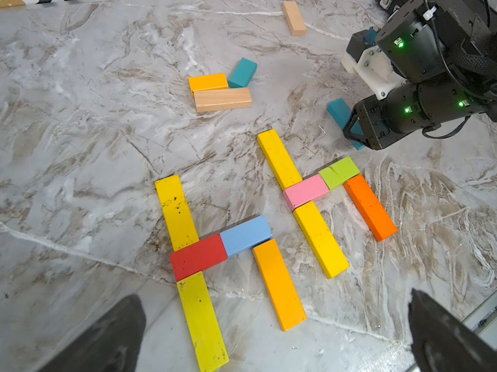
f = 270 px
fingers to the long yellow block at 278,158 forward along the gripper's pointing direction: 11.1 in
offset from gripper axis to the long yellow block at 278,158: right 0.2 in and down 3.6 in
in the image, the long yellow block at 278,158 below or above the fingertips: above
